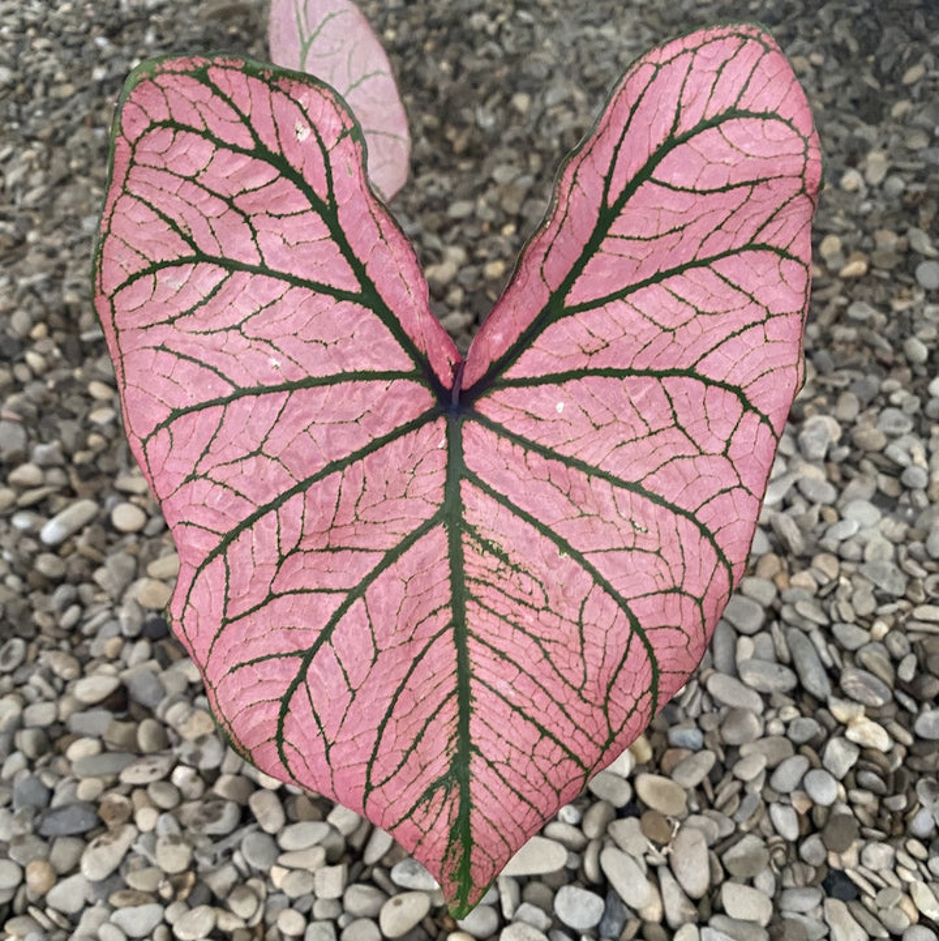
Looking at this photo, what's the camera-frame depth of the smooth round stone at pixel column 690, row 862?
About 515 mm

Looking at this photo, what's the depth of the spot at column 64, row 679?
About 576 mm

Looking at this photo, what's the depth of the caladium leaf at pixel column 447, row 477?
About 408 mm

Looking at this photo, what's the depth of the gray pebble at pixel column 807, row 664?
About 554 mm

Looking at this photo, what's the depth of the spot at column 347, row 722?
About 406 mm

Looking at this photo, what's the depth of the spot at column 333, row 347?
About 403 mm

